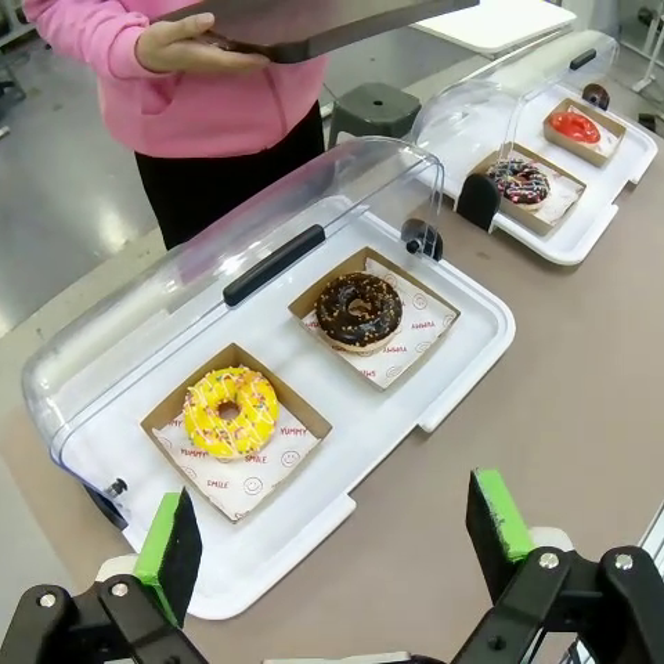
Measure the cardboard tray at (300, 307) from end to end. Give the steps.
Physical size: about 14.5 cm
Endpoints: (326, 273), (425, 356)
Size in the image = sqrt((425 - 326)^2 + (356 - 273)^2) = 129 px
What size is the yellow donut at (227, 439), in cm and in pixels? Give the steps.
Physical size: about 9.2 cm
Endpoints: (184, 412), (278, 412)
Size in the image = 278 - 184 = 94 px
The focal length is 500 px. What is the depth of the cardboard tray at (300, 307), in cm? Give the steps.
Distance = focal length * physical size / size in the image = 500 * 14.5 / 129 = 56.2 cm
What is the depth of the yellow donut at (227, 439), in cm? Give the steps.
Distance = focal length * physical size / size in the image = 500 * 9.2 / 94 = 48.9 cm
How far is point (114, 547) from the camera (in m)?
0.436
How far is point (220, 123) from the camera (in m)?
0.683
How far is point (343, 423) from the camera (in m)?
0.497
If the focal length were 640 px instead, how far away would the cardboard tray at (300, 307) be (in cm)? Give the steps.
Distance = focal length * physical size / size in the image = 640 * 14.5 / 129 = 71.9 cm
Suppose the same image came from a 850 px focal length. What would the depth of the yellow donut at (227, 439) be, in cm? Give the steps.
Distance = focal length * physical size / size in the image = 850 * 9.2 / 94 = 83.2 cm
